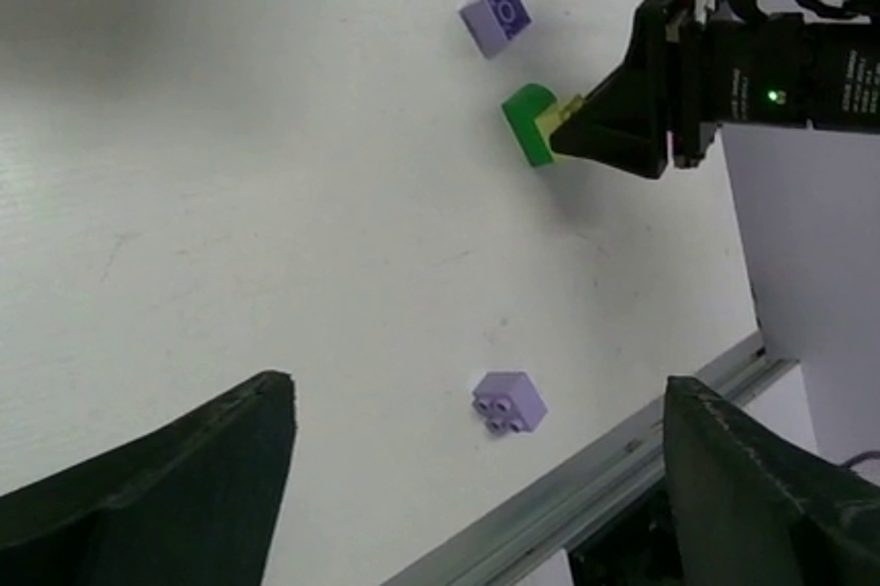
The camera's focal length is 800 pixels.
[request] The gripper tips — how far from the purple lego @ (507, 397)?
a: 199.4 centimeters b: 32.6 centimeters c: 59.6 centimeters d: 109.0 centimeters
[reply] b: 32.6 centimeters
